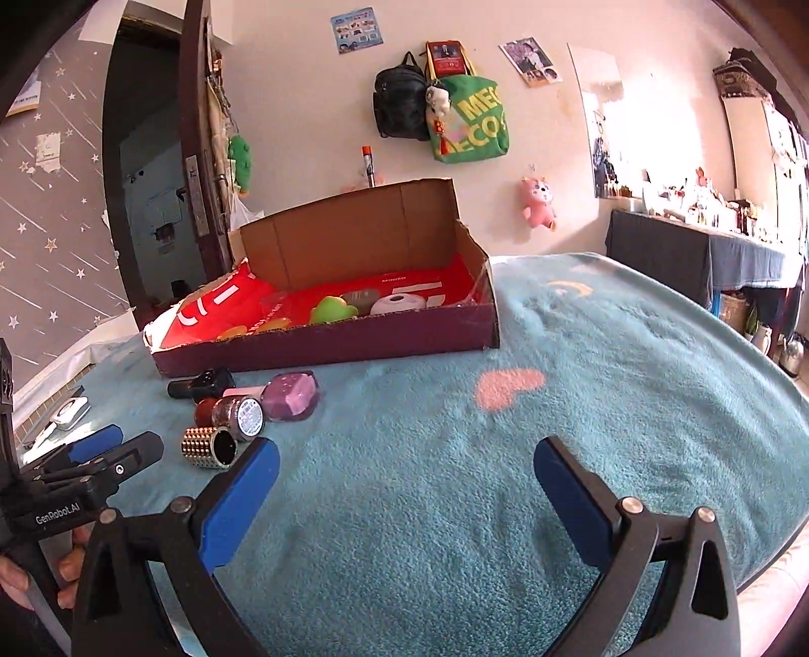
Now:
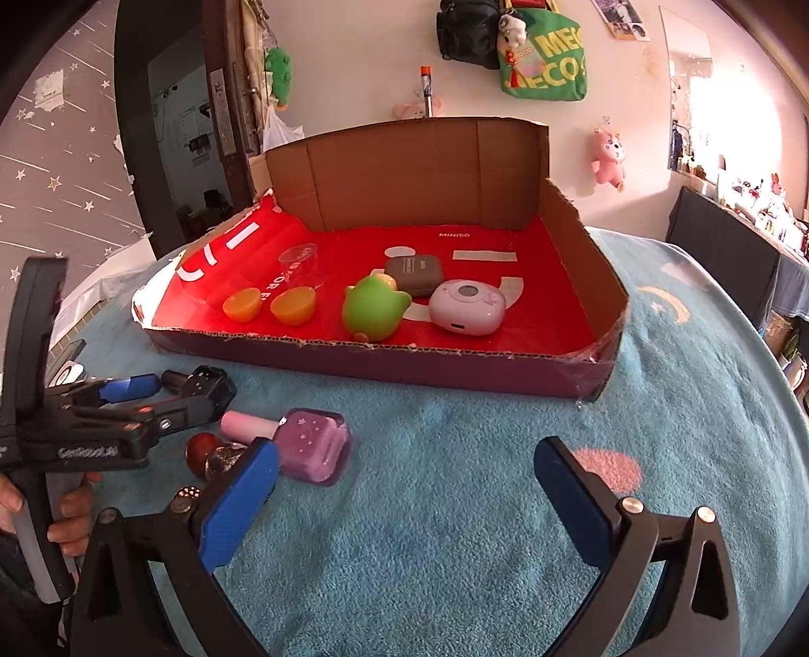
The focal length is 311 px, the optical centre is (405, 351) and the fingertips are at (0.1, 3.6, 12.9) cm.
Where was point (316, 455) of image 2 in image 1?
[293, 392]
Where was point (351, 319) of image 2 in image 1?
[316, 324]
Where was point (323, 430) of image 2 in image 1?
[299, 379]
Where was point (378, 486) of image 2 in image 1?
[339, 412]
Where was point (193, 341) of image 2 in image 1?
[197, 354]
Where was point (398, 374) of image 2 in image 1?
[349, 351]
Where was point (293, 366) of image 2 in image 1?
[274, 362]
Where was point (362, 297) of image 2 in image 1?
[322, 309]
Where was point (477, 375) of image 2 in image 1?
[403, 337]
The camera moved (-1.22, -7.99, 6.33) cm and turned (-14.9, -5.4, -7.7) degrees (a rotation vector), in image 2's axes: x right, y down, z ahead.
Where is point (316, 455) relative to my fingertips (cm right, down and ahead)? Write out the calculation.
Match in image 1: (293, 392)
Lens distortion: small
Without the rotation = (293, 392) rotated by (14.9, 5.4, 7.7) degrees = (326, 298)
Shift in y = 298 − 455 = -157 px
Pixels from centre = 298 − 351 = -53 px
Depth = (focal length × move down − pixels from centre × move ahead) / shift = (311 × (-7.99) − (-53) × 6.33) / (-157) = (-2484.89 − (-335.49)) / (-157) = -2149.4 / (-157) = 13.7 cm
Right of the camera ≈ -4.2 cm
Down from the camera ≈ 4.9 cm
From the fingertips = (right, down, depth) − fingertips = (-4.2, 4.9, 13.7) − (0.1, 3.6, 12.9) = (-4.3, 1.3, 0.8) cm
Between the fingers? maybe
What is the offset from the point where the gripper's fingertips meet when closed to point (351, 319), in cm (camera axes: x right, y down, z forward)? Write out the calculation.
Match in image 1: (316, 324)
Lens distortion: small
Without the rotation = (316, 324) rotated by (14.9, 5.4, 7.7) degrees = (353, 230)
Shift in y = 230 − 319 = -89 px
Pixels from centre = 230 − 351 = -121 px
Depth = (focal length × move down − pixels from centre × move ahead) / shift = (311 × (-7.99) − (-121) × 6.33) / (-89) = (-2484.89 − (-765.93)) / (-89) = -1718.96 / (-89) = 19.3 cm
Right of the camera = (x − centre x) × depth / focal length = (351 − 405) × 19.3 / 311 = -3.4 cm
Down from the camera = (y − centre y) × depth / focal length = (319 − 351) × 19.3 / 311 = -2.0 cm
From the fingertips = (right, down, depth) − fingertips = (-3.4, -2.0, 19.3) − (0.1, 3.6, 12.9) = (-3.5, -5.6, 6.4) cm
Between the fingers? no
